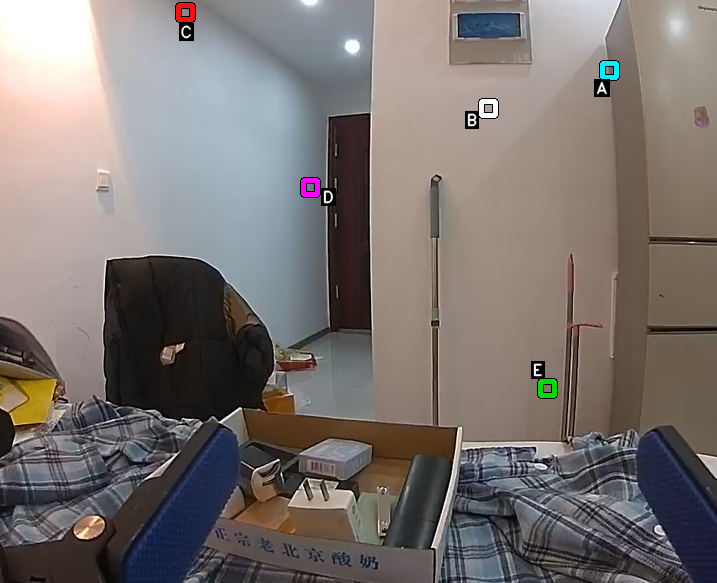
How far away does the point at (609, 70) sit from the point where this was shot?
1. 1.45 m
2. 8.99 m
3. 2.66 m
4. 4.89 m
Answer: 1.
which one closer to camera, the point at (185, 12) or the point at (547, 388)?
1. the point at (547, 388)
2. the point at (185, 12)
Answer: 1.
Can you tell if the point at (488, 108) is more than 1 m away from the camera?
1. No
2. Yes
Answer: 2.
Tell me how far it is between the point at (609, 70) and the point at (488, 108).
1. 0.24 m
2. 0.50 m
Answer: 2.
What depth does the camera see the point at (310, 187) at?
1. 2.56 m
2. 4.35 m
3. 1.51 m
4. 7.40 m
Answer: 2.
